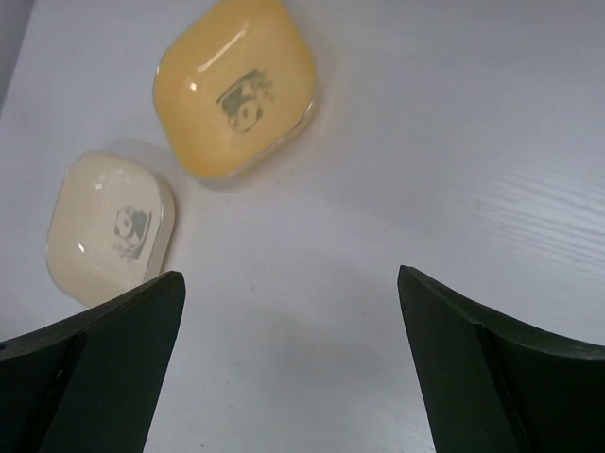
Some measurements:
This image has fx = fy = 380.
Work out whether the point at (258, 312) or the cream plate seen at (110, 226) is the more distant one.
The cream plate seen at (110, 226).
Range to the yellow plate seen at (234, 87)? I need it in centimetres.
33.7 cm.
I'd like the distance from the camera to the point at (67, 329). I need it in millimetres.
87 mm.
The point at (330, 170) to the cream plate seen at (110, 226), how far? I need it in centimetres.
24.3 cm.
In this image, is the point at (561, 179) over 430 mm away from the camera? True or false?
False.
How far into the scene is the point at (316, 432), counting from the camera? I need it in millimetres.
281 mm.
